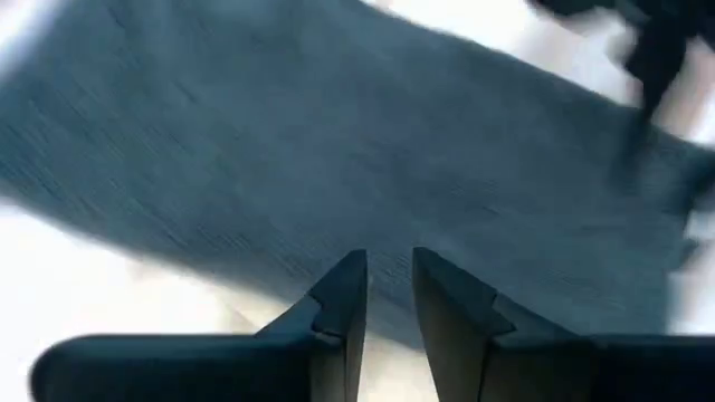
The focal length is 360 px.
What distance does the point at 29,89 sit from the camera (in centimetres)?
22.3

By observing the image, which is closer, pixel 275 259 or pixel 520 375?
pixel 520 375

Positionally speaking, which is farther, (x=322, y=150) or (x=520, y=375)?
(x=322, y=150)

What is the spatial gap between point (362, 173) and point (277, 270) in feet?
0.27

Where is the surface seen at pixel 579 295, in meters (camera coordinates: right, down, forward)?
(0.149, 0.062, 0.245)

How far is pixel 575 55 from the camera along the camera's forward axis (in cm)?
29.2

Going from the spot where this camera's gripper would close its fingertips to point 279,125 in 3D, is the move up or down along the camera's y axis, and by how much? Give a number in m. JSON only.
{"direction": "up", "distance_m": 0.072}

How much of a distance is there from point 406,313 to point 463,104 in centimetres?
15.6

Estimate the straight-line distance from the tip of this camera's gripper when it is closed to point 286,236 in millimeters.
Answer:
130

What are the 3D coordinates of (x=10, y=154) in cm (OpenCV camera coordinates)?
(-20.9, -3.0, 21.4)

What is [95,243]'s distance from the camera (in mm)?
214

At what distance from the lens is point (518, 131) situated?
26.9 centimetres

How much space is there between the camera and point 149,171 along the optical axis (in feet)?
0.73

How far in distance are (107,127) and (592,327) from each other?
1.120ft

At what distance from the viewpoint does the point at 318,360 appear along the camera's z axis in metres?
0.04

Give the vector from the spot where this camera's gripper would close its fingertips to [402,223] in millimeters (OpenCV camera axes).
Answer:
(18, -6, 129)

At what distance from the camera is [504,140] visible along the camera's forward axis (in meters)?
0.27

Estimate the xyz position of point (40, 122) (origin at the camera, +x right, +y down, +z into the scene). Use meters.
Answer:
(-0.197, -0.051, 0.220)

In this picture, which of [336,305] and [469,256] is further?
[469,256]

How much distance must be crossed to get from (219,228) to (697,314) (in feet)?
1.12

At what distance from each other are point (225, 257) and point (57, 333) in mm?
100

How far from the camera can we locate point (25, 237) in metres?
0.21

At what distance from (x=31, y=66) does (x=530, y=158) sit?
338 millimetres

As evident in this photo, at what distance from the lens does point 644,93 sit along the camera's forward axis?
17.7 cm

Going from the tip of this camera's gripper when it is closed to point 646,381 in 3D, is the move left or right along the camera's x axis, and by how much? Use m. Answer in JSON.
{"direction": "right", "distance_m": 0.018}
